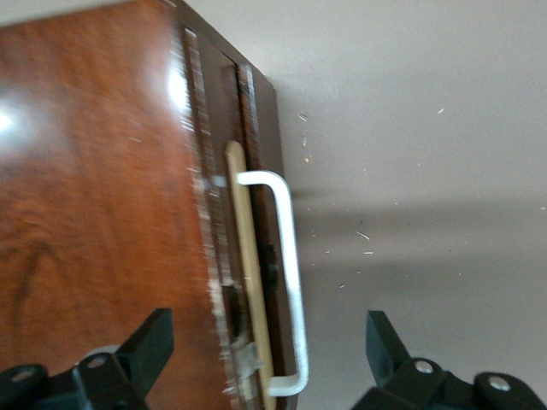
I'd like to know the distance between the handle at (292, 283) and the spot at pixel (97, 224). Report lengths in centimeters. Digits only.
12.4
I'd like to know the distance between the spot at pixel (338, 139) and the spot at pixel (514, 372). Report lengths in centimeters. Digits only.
33.0
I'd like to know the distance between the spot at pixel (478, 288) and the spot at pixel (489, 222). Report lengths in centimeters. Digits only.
7.4
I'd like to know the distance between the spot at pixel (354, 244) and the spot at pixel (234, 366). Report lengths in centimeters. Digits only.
22.1
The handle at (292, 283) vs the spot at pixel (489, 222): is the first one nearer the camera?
yes
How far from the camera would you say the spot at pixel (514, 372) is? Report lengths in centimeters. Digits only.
37.2
